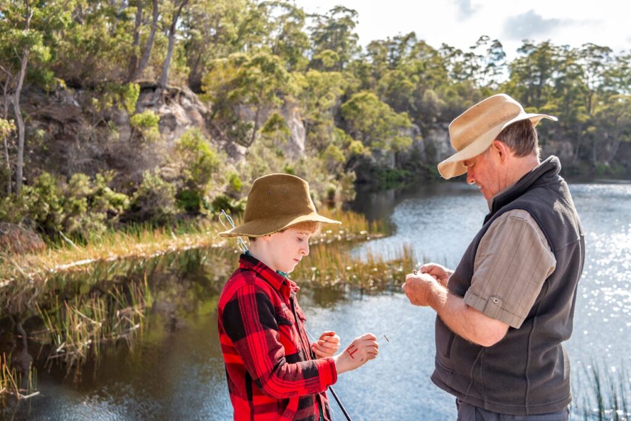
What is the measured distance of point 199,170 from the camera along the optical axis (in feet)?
50.9

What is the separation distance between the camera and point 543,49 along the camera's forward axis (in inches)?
1754

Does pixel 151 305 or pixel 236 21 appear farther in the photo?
pixel 236 21

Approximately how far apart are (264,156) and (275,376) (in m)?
19.3

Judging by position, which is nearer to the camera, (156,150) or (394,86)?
(156,150)

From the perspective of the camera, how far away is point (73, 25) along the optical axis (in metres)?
13.0

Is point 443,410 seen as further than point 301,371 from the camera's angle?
Yes

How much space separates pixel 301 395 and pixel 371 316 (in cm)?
579

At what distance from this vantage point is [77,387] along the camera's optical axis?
17.4 feet

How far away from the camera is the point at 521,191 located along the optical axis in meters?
1.92

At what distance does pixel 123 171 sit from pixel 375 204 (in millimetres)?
10700

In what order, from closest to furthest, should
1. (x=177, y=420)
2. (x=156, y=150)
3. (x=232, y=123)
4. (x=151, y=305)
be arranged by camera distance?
(x=177, y=420) → (x=151, y=305) → (x=156, y=150) → (x=232, y=123)

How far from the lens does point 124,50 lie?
16.5 metres

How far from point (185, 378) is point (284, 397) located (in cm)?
413

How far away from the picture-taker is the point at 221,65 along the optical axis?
811 inches

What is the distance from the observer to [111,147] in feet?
49.3

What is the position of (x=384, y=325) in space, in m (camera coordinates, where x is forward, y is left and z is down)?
(7.22, -0.90, 1.48)

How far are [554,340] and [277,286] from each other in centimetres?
96

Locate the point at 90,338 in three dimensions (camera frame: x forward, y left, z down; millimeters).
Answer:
(6465, 2609, 1485)

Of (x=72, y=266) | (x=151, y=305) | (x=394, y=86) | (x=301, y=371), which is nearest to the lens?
(x=301, y=371)

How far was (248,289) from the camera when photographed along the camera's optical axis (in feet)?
5.81

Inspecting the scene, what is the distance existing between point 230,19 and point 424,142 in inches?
821

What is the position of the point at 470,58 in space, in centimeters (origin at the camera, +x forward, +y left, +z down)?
(4944, -1376, -1344)
